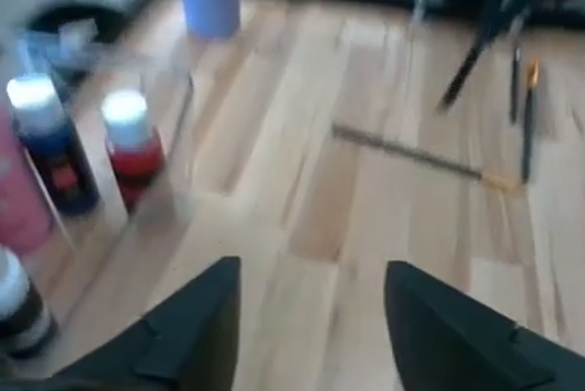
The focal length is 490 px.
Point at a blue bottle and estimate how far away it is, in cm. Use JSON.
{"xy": [43, 119], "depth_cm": 29.9}
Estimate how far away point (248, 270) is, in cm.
33.5
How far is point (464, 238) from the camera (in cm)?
35.4
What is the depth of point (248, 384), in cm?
28.2
